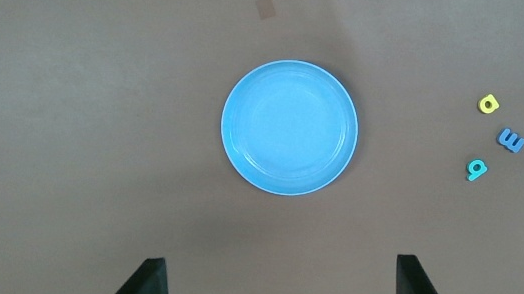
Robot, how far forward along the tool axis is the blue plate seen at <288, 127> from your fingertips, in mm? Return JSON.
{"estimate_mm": 416}
